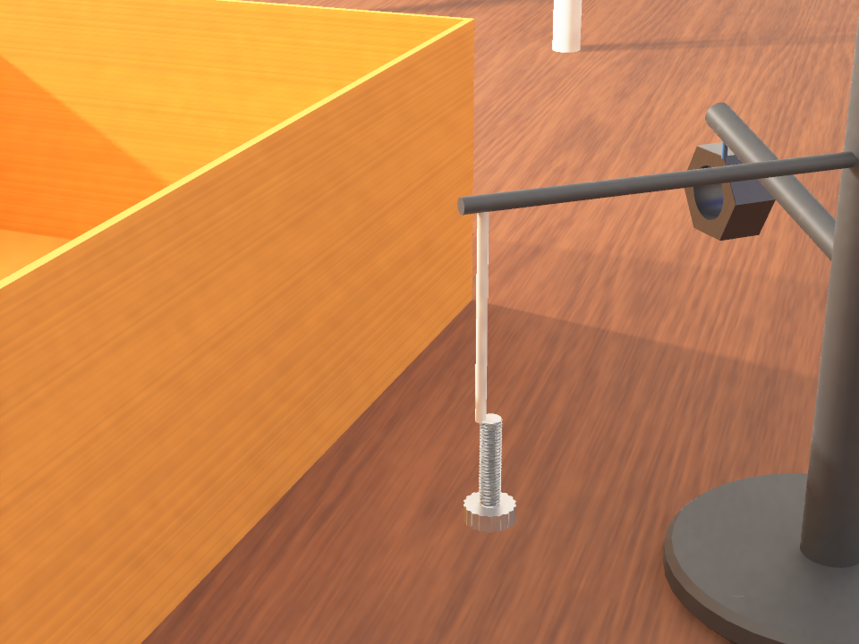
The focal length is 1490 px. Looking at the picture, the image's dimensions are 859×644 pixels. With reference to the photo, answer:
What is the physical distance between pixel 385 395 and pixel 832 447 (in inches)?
10.52

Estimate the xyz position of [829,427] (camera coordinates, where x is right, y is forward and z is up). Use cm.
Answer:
(15.6, 58.0, -4.1)

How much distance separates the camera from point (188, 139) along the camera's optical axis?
92.7 cm

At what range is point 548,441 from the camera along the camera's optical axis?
73.1cm

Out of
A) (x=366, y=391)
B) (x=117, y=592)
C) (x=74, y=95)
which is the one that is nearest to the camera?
(x=117, y=592)

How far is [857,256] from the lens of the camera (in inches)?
21.64

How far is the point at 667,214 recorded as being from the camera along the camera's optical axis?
1.043 m

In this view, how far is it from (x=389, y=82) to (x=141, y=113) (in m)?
0.258

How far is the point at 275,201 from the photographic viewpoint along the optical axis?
0.632 m

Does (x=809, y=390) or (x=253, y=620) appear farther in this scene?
(x=809, y=390)

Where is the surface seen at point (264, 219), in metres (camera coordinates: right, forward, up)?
(-0.069, 0.625, 0.043)

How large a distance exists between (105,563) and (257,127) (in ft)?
1.365

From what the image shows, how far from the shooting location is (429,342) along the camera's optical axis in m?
0.840

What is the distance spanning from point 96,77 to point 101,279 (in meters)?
0.452

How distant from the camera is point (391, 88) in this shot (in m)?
0.734

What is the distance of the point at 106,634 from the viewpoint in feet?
1.813

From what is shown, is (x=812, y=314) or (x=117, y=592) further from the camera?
(x=812, y=314)

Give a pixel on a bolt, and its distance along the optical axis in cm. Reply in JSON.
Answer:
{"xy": [489, 498], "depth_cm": 53.3}
